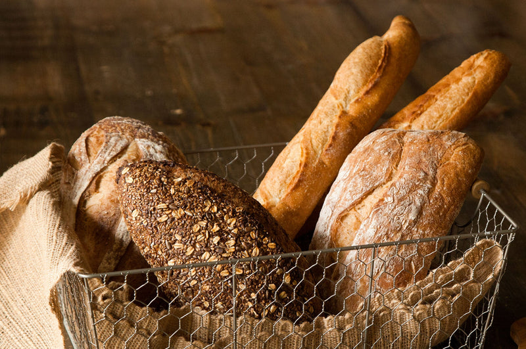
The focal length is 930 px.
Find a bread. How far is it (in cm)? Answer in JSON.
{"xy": [338, 124], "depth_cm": 113.4}
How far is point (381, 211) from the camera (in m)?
1.027
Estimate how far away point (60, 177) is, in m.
1.067
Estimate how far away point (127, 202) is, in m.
0.981
